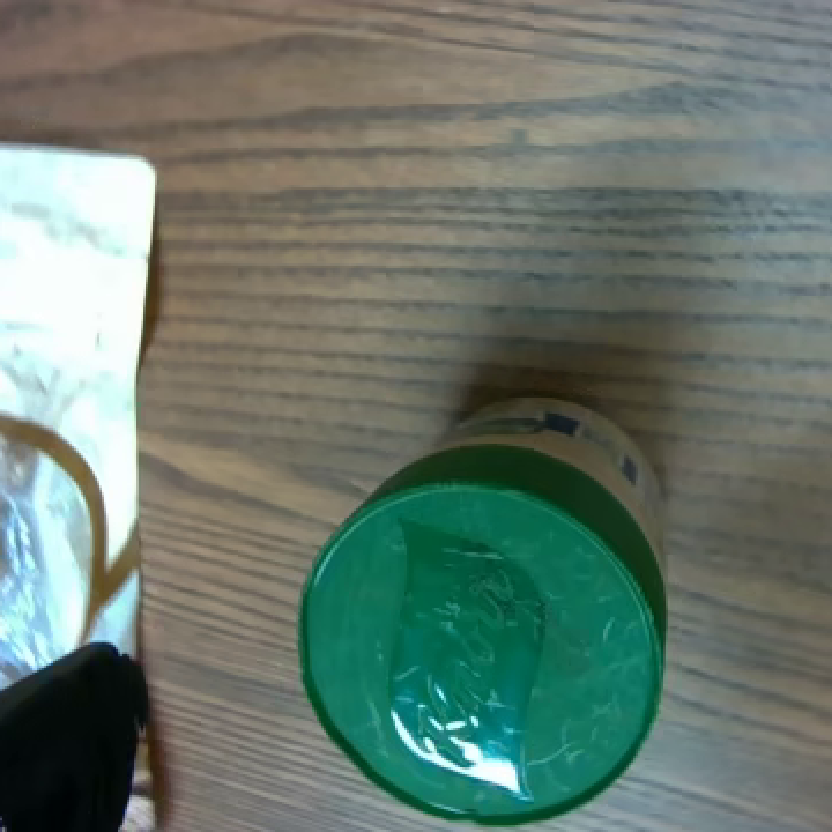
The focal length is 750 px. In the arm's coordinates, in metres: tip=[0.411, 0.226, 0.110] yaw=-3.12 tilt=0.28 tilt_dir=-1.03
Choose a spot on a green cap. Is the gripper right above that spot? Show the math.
Green cap: pixel (484, 602)
Going straight down, the gripper lands at: (551, 595)
Offset right in the image ≈ -0.011 m
Offset up in the image ≈ -0.003 m
Image right, in the arm's axes = (cos(yaw), sin(yaw)) = (cos(-3.12), sin(-3.12)) = (-1.000, -0.022)
Image up, in the arm's axes = (-sin(yaw), cos(yaw)) = (0.022, -1.000)
Move = offset right × image right + offset up × image up = -0.011 × (-1.000, -0.022) + (-0.003) × (0.022, -1.000) = (0.011, 0.003) m
Goal = tip + move = (0.411, 0.226) + (0.011, 0.003) = (0.422, 0.229) m
Distance to move = √(0.011² + 0.003²) = 0.011 m
Lined up (within 0.02 m)? 0.011 < 0.02, so yes
